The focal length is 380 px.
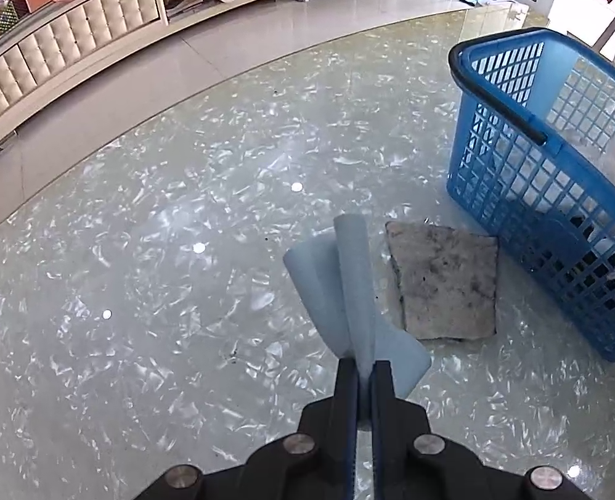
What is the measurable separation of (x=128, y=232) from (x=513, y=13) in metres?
0.728

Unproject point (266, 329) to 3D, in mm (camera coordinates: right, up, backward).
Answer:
(-29, -55, -260)

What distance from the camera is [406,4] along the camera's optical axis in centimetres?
144.0

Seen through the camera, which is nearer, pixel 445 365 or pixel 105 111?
pixel 445 365

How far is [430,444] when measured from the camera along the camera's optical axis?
68 mm

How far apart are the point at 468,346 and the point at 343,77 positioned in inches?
12.68

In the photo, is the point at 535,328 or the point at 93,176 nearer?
the point at 535,328

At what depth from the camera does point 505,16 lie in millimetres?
523

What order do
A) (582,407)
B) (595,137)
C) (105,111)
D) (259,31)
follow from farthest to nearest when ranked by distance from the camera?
(259,31) > (105,111) > (595,137) > (582,407)

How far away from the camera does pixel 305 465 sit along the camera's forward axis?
67mm

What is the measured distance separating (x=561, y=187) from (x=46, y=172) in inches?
50.85

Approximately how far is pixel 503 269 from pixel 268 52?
121.9 centimetres

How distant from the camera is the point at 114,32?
1111mm

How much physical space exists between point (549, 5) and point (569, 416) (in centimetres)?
199.7

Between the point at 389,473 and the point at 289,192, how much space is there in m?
0.273

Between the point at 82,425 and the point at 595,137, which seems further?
the point at 595,137

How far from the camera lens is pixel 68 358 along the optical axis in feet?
0.829

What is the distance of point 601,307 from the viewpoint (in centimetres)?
19.7

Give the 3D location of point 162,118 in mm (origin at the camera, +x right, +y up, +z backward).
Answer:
(-165, 146, -384)

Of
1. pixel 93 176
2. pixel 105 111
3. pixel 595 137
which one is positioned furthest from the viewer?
pixel 105 111

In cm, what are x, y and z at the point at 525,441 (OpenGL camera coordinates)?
(14.6, -13.2, -20.3)

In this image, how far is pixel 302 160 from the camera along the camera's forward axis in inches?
13.30

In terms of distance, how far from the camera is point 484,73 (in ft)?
0.772
